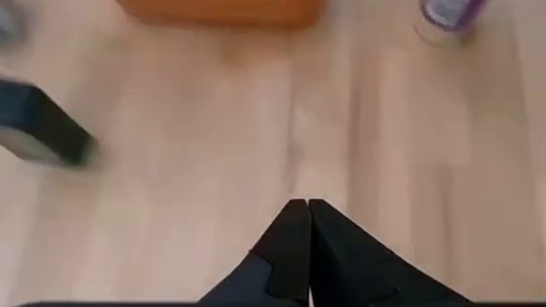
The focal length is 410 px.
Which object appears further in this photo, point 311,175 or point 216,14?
point 216,14

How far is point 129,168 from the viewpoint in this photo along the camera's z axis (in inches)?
12.55

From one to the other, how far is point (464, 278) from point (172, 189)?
0.709ft

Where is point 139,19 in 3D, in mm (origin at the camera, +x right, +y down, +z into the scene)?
(-119, -120, 365)

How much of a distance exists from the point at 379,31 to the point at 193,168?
0.639 feet

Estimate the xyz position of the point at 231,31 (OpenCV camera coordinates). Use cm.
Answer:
(-3.6, -10.7, 35.9)

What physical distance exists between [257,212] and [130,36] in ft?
0.638

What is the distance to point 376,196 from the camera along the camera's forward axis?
0.304 meters

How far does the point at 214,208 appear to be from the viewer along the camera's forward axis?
30.5 cm

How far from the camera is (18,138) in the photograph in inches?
10.51

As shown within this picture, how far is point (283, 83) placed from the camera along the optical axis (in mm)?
339

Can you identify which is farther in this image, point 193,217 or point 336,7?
point 336,7

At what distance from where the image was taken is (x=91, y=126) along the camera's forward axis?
332 mm

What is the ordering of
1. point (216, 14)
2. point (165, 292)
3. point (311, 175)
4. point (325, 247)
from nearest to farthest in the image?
point (325, 247) < point (165, 292) < point (311, 175) < point (216, 14)

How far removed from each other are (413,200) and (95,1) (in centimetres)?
32.8

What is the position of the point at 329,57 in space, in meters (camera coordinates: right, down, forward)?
(0.047, -0.080, 0.346)

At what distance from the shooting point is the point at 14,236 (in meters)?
0.303

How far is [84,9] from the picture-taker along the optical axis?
1.225ft

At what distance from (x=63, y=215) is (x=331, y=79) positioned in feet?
0.769

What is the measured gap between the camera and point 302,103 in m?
0.332

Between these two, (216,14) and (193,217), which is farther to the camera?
(216,14)

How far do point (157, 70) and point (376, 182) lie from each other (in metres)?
0.202

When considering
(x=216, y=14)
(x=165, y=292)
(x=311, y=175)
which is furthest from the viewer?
(x=216, y=14)
